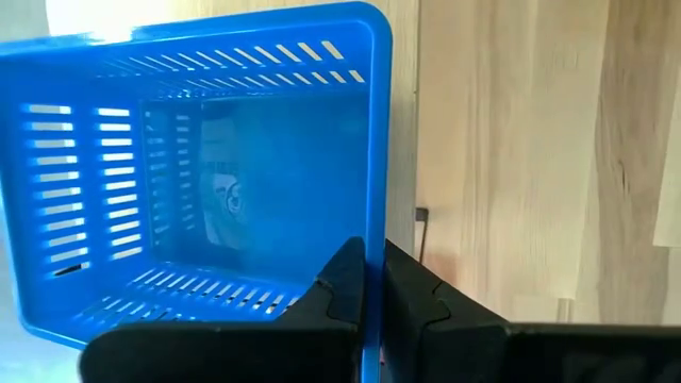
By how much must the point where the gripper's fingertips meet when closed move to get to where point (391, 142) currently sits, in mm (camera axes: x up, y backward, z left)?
(41, -34, -10)

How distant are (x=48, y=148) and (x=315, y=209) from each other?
0.395ft

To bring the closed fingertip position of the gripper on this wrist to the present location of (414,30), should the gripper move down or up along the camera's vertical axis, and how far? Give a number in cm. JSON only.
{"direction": "up", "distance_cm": 8.4}

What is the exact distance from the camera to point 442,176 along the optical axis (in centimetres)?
28.1

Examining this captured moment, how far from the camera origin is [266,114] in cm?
16.5

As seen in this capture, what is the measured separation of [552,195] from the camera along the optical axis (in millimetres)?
261

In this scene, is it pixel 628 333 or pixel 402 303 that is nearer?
pixel 628 333

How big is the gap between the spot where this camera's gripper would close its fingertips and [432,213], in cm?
19.0

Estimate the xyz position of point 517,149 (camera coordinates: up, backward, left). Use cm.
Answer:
(3.5, -26.3, -13.4)

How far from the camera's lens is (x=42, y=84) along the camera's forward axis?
144 mm

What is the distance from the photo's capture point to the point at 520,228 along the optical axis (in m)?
0.271

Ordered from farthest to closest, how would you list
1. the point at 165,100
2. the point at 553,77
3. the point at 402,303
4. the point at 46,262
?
the point at 553,77 > the point at 165,100 > the point at 46,262 > the point at 402,303

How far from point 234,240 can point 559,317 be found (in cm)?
25.9

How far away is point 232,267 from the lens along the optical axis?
18.0 centimetres

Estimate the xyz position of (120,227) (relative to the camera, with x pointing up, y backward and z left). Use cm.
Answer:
(-1.7, -17.7, 11.5)

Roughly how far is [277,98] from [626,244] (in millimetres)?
270

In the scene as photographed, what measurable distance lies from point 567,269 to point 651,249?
0.185 ft

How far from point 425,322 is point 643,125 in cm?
27.5

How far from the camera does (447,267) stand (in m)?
0.292

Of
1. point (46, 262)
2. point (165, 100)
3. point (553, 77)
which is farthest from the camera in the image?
point (553, 77)

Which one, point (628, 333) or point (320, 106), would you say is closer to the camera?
point (628, 333)

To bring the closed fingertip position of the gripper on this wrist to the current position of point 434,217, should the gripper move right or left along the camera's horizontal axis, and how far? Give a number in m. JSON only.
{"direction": "right", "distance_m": 0.066}

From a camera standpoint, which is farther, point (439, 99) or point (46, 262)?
point (439, 99)

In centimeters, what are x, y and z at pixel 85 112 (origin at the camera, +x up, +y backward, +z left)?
(3.9, -16.1, 12.2)

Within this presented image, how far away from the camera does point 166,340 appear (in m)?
0.034

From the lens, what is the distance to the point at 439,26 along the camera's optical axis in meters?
0.265

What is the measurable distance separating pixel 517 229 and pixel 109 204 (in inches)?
10.87
